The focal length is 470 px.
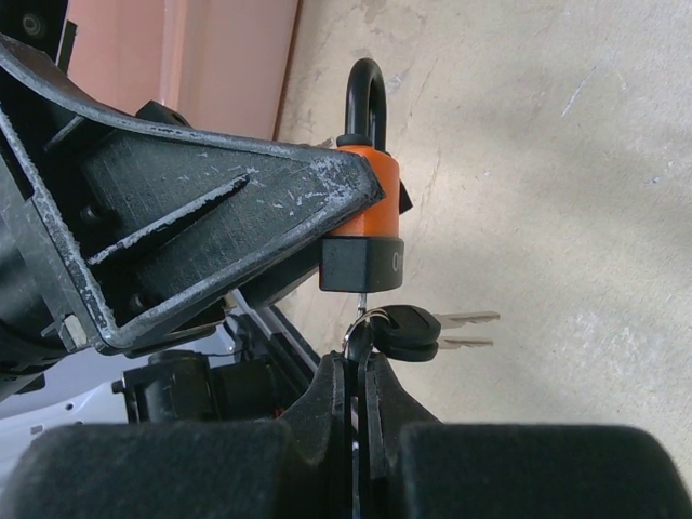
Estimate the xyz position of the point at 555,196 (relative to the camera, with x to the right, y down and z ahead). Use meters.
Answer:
(0.107, -0.032, 0.237)

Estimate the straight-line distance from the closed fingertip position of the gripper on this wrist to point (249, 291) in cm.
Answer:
6.1

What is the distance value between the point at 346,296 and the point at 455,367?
128 millimetres

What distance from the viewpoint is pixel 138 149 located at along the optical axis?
0.458 feet

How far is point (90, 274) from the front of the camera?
0.416ft

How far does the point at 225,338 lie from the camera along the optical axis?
59.0 cm

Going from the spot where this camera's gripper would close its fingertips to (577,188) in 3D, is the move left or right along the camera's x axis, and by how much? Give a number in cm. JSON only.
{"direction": "right", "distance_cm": 11.0}

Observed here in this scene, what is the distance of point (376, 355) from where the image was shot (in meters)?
0.13

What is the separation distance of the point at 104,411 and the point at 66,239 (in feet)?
1.07

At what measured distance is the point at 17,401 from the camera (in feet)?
1.27

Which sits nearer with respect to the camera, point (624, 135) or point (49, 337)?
point (49, 337)

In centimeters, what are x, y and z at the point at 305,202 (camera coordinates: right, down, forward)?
(-1.1, -1.5, 12.8)

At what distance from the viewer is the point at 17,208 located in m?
0.14

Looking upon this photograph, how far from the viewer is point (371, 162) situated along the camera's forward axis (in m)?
0.13

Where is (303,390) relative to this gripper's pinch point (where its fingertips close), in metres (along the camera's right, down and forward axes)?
(-0.045, 0.099, 0.306)

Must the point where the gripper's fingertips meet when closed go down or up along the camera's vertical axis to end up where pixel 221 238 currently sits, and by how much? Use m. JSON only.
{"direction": "up", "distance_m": 0.034}

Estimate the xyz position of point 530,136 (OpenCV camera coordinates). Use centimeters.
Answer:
(9.8, -6.5, 24.7)

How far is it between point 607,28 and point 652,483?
239 mm

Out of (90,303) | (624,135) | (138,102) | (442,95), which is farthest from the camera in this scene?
(138,102)

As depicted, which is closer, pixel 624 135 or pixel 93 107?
pixel 93 107

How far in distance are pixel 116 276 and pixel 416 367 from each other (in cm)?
24.0

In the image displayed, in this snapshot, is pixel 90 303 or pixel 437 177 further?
pixel 437 177

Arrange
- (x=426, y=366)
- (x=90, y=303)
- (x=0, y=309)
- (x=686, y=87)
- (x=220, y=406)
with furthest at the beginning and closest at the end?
(x=220, y=406) > (x=426, y=366) > (x=686, y=87) > (x=0, y=309) > (x=90, y=303)

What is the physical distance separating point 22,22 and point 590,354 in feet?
0.91

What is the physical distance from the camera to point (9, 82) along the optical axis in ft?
0.46

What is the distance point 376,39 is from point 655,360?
279 millimetres

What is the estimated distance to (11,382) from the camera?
0.616ft
